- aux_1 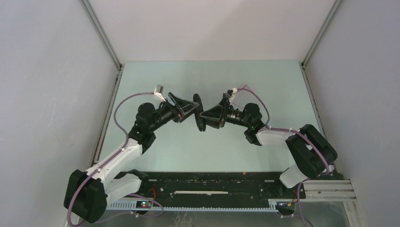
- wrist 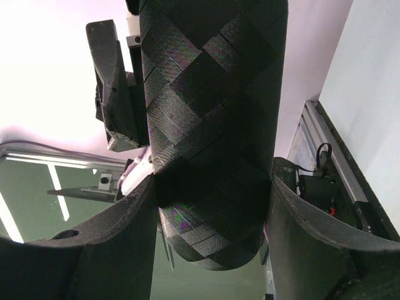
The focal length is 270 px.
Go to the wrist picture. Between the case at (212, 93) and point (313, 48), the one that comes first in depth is the case at (212, 93).
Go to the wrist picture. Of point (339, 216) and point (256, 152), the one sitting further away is point (339, 216).
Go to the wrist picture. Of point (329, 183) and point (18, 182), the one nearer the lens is point (329, 183).
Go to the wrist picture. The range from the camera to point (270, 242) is 5 inches.
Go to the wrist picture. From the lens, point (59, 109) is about 31 inches away.
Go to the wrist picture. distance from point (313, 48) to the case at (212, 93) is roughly 25 inches
